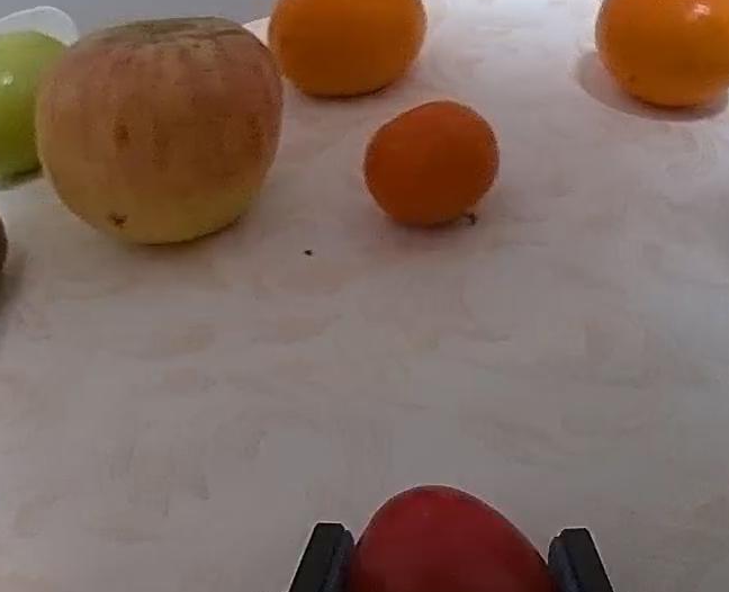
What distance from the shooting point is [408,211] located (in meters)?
0.177

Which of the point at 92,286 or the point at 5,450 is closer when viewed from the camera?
the point at 5,450

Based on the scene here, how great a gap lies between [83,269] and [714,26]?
21.1 centimetres

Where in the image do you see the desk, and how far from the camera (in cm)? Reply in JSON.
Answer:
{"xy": [347, 380], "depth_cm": 15.3}

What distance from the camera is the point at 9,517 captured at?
5.39 inches

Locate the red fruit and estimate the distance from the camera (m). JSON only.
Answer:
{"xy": [453, 577], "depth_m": 0.099}

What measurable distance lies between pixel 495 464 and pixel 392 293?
55 millimetres

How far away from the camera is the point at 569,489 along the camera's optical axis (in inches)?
4.99

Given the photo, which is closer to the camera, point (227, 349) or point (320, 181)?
point (227, 349)

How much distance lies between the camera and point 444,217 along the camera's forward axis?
0.180 metres

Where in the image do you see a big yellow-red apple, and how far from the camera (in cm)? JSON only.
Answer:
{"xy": [161, 127], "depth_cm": 15.8}

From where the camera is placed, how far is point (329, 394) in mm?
151

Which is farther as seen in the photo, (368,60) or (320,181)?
(368,60)

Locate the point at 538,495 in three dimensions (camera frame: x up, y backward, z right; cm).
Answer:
(-3.8, -12.7, 3.3)

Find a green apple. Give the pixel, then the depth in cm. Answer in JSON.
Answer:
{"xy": [3, 99], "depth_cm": 21.7}

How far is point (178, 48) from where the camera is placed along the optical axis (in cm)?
16.0

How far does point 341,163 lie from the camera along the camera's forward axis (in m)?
0.215

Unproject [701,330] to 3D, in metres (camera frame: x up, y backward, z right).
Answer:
(-0.007, -0.151, 0.080)

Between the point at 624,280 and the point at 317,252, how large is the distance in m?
0.080

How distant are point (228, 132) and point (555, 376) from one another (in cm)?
9.8

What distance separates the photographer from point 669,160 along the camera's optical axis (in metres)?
0.202
